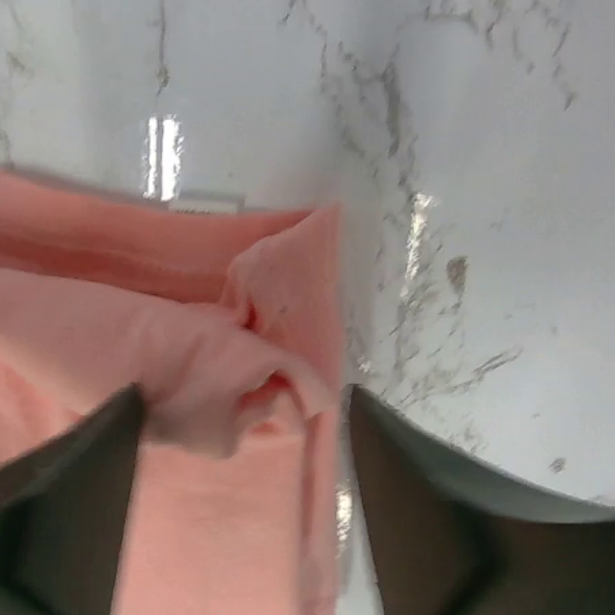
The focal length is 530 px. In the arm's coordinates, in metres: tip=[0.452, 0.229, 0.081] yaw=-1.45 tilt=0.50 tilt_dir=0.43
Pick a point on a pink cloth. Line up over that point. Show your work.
Pink cloth: pixel (27, 298)
Where the gripper would land: (245, 398)
Error right in the image ≈ -0.072 m
Error up in the image ≈ 0.021 m
Image right, in the arm's axes = (cos(yaw), sin(yaw)) = (cos(-1.45), sin(-1.45)) = (0.121, -0.993)
Image up, in the arm's axes = (-sin(yaw), cos(yaw)) = (0.993, 0.121)
Move = error right × image right + error up × image up = -0.072 × (0.121, -0.993) + 0.021 × (0.993, 0.121) = (0.012, 0.074) m
Target = tip + move = (0.452, 0.229) + (0.012, 0.074) = (0.464, 0.303) m
Length of the move = √(0.012² + 0.074²) = 0.075 m
Already lined up (within 0.02 m)? 0.075 ≥ 0.02, so no
